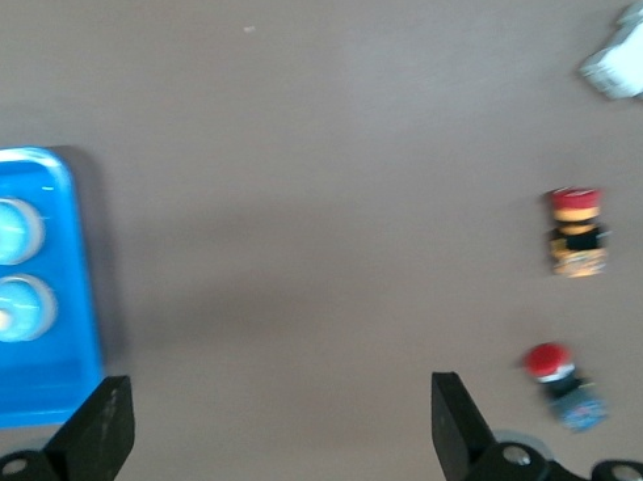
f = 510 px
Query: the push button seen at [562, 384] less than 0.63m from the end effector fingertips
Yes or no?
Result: yes
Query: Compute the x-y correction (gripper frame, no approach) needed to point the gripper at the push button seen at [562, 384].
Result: 0.242m to the right, then 0.147m down
